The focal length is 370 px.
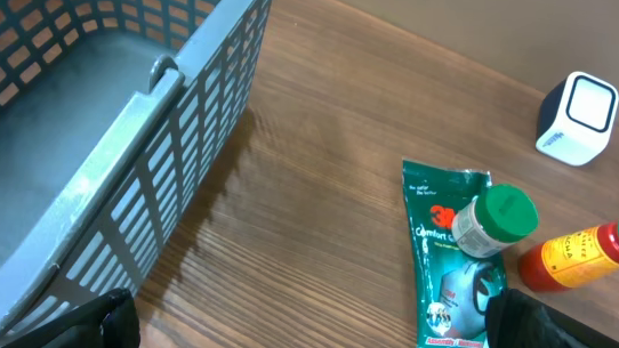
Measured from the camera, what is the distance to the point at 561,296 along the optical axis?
1.560 ft

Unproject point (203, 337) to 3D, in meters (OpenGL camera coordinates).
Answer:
(-0.107, -0.166, -0.376)

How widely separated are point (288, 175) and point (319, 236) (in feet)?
0.30

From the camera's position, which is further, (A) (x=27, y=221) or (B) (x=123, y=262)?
(A) (x=27, y=221)

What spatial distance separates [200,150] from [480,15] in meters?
0.55

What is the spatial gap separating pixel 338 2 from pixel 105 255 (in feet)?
2.04

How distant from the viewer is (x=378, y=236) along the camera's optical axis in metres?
0.47

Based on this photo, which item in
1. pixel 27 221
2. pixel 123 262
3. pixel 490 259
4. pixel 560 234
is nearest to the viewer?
pixel 123 262

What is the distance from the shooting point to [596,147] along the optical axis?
0.56m

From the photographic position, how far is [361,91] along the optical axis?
589 millimetres

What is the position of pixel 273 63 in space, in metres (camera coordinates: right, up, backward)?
(-0.056, 0.173, -0.583)

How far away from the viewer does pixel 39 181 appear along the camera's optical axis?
0.41m

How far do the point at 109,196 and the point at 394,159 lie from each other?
1.349 ft

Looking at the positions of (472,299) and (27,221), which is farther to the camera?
(472,299)

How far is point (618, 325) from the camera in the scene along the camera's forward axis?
470 millimetres

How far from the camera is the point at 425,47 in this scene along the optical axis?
67.9 cm

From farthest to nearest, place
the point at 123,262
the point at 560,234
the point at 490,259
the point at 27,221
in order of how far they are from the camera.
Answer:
the point at 560,234 → the point at 490,259 → the point at 27,221 → the point at 123,262

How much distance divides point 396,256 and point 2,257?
42.1 cm

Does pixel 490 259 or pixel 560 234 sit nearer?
pixel 490 259

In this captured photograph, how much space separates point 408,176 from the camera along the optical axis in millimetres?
504

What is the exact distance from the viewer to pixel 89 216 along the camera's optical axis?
0.17 metres

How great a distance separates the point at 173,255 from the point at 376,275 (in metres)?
0.23

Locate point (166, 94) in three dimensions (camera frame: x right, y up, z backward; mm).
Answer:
(-77, 43, -202)
